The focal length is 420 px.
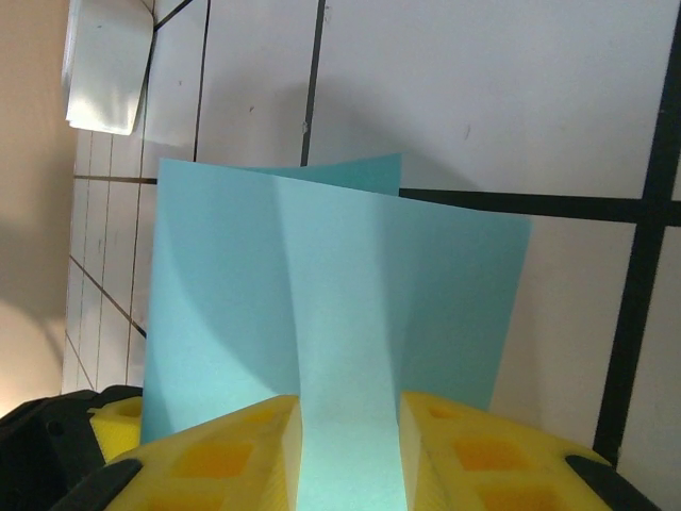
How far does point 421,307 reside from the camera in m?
0.09

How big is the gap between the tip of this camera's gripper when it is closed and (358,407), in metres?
0.008

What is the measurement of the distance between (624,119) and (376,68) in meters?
0.07

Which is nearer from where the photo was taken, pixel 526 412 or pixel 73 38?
pixel 526 412

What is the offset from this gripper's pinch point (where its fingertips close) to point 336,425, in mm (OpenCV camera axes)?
(-3, 6, 10)

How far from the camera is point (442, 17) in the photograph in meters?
0.10

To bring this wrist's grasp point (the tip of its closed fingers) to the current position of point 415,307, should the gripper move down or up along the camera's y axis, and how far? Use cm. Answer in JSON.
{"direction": "up", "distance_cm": 2.4}

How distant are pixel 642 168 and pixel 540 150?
18mm

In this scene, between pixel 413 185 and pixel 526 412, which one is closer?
pixel 526 412

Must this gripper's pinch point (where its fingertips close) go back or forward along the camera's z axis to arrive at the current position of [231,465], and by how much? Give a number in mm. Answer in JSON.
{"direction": "back", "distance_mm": 22}

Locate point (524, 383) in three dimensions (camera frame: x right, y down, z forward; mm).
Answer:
(36, 24, 82)

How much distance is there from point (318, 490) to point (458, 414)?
48 mm

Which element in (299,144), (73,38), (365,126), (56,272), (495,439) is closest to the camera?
(495,439)

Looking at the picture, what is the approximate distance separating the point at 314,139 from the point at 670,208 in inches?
3.87

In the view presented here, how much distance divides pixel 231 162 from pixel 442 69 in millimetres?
110

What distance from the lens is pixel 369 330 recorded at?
99mm

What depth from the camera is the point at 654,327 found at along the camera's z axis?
0.216 ft

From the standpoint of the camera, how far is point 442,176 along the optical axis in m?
0.10

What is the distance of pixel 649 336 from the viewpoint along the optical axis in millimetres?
66

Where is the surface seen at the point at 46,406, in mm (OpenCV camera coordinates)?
(-112, 56, 158)

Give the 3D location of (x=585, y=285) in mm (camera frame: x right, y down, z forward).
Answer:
(43, 5, 74)

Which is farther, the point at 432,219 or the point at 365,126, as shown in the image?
the point at 365,126

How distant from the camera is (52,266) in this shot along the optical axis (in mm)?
579

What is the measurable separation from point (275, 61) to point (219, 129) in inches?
1.97

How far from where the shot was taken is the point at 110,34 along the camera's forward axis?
0.26 m

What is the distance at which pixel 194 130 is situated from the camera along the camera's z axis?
0.714 ft

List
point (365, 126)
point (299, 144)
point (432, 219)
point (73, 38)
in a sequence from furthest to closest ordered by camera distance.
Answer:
point (73, 38), point (299, 144), point (365, 126), point (432, 219)
